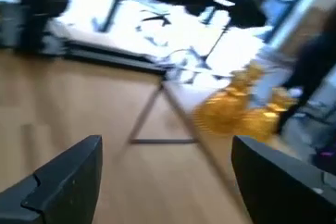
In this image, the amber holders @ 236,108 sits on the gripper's right.
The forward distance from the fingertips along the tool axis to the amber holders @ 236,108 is 33 centimeters.
